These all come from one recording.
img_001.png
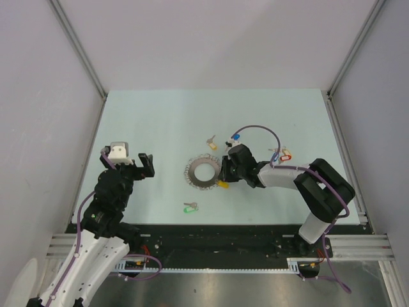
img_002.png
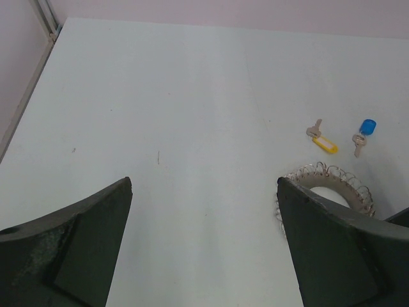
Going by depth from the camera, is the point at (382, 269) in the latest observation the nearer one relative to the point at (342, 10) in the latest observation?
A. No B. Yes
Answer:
B.
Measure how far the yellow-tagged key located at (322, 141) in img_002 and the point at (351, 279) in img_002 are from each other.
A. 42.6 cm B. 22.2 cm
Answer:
A.
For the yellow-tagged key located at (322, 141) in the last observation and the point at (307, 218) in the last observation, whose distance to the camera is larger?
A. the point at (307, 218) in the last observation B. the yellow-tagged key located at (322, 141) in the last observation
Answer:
B.
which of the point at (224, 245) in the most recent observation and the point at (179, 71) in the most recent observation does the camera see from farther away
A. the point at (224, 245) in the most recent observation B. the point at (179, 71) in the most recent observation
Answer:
B.
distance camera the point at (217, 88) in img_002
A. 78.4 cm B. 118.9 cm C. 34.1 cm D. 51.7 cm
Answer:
D.
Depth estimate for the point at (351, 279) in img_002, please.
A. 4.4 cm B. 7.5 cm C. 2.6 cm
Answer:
B.
